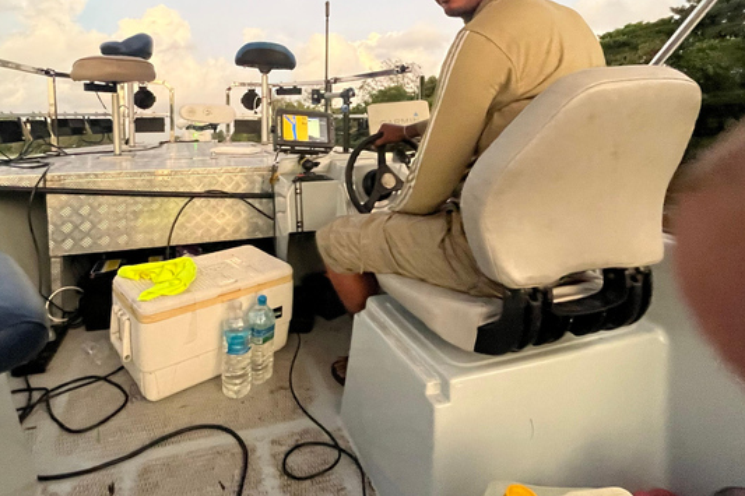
* **nearer to lens (the aluminum diamond-plate box located at (x=148, y=213) / the white cooler box located at (x=194, y=319)):** white cooler box
